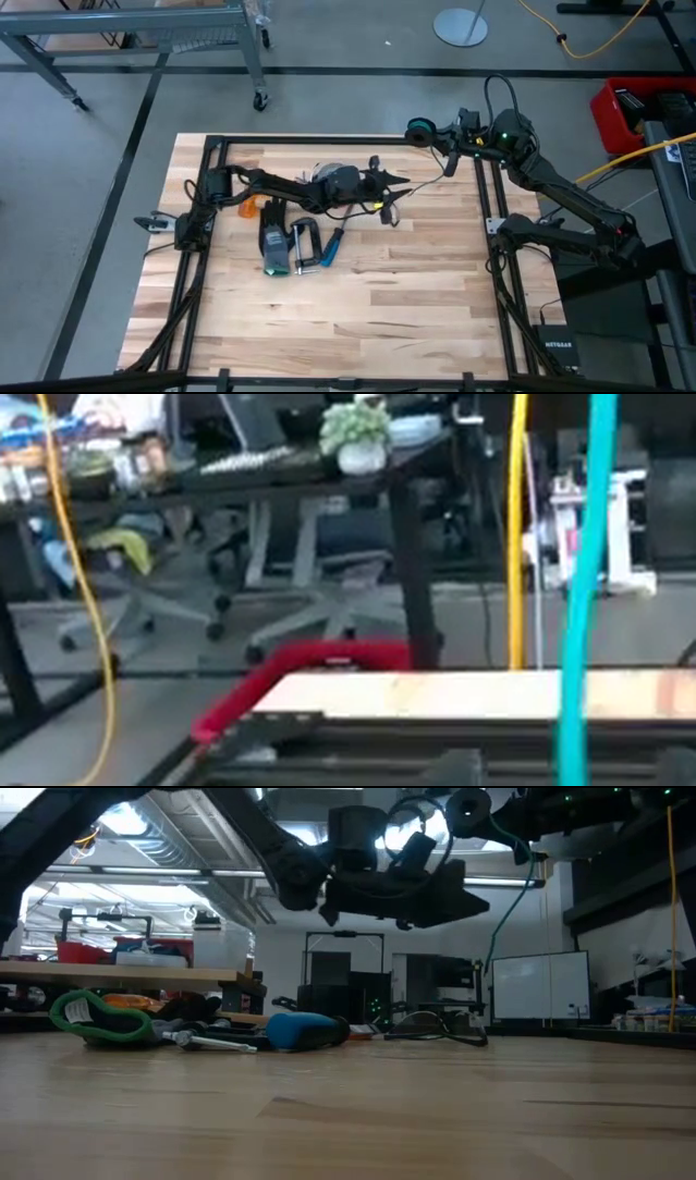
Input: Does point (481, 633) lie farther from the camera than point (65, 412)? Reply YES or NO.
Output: NO
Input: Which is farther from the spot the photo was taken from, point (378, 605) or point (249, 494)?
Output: Point (378, 605)
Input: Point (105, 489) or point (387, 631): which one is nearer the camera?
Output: Point (105, 489)
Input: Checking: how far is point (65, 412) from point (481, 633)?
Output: Approximately 2.08 m
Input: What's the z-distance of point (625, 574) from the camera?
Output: Approximately 2.93 m
